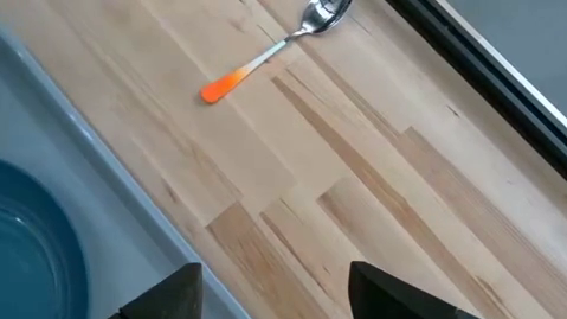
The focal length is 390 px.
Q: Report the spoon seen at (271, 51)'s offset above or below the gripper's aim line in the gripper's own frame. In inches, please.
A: up: 2.8in
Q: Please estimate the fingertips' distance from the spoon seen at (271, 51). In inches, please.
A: 12.2in
